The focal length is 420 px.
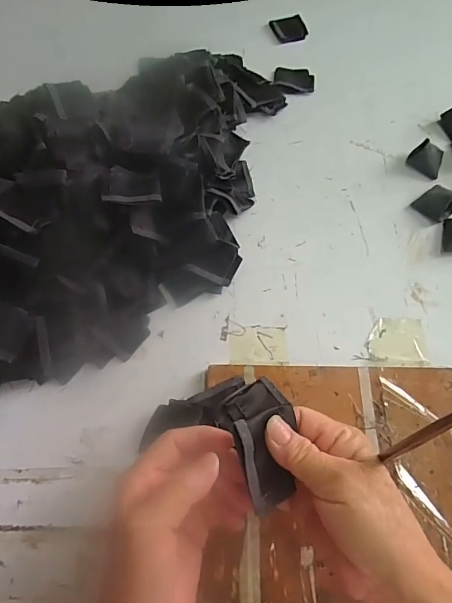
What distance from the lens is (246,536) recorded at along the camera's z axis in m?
0.318

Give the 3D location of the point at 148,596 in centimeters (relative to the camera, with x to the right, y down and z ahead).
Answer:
(-3.9, 14.8, 20.9)

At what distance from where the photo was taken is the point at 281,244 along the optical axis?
0.451 metres

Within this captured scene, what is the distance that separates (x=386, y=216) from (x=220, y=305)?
21.3 centimetres

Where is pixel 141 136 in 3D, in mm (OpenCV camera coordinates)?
(-85, -166, 419)

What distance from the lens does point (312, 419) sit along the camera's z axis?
26.8 centimetres

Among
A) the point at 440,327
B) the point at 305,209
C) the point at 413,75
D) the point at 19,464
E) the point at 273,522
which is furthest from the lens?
the point at 413,75

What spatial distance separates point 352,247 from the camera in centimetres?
44.4

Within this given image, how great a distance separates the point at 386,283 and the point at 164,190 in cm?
24.1

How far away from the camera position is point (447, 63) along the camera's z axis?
22.97 inches

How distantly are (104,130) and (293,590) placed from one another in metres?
0.430

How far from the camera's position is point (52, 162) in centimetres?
38.4

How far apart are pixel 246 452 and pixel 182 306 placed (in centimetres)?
20.5

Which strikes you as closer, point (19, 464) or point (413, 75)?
point (19, 464)

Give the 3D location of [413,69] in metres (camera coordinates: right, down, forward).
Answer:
(0.261, -0.322, 0.578)

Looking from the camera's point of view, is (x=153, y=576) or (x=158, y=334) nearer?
(x=153, y=576)

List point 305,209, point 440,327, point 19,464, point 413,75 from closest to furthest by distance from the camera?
1. point 19,464
2. point 440,327
3. point 305,209
4. point 413,75

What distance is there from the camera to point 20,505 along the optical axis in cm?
34.6

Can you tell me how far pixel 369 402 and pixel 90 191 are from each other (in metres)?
0.318

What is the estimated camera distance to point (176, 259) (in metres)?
0.416

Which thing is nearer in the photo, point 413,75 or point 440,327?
point 440,327

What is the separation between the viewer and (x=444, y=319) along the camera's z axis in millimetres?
404

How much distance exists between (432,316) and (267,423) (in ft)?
0.782
